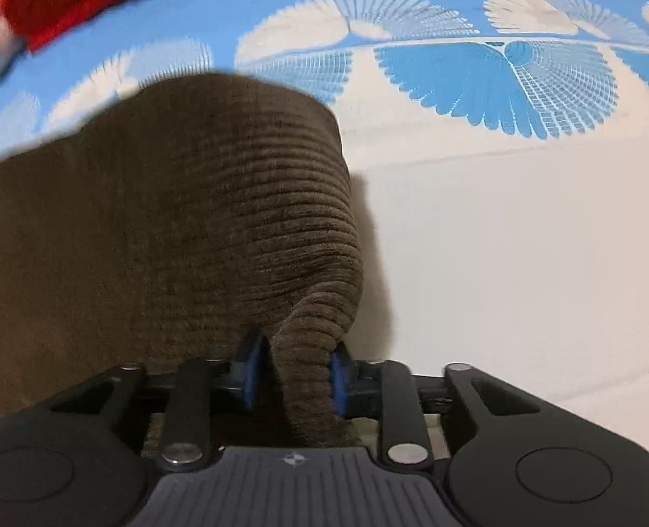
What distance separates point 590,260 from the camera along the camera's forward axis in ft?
0.727

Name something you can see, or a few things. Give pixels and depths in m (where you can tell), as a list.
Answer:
- bed [531, 242]: 0.237 m
- brown pants [157, 237]

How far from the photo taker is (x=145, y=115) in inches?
6.60

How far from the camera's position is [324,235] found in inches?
6.03

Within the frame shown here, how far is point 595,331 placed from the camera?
200mm

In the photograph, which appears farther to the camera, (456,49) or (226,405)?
(456,49)

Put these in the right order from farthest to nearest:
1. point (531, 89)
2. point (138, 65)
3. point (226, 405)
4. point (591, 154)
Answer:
point (138, 65), point (531, 89), point (591, 154), point (226, 405)

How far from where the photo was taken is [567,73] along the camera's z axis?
0.312 metres

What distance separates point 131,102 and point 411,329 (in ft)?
0.669

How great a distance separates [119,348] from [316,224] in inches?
4.39

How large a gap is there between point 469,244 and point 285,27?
36.5 centimetres

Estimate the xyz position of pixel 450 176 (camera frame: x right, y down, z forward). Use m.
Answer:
(0.095, -0.065, 0.272)

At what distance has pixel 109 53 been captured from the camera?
50.0cm

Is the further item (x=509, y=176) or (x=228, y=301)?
(x=509, y=176)

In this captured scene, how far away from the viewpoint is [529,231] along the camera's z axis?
0.241 m

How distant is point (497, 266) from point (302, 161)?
0.150 m

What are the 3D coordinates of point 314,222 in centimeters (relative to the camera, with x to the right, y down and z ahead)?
(-0.4, -1.7, 15.4)

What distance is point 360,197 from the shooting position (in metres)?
0.276
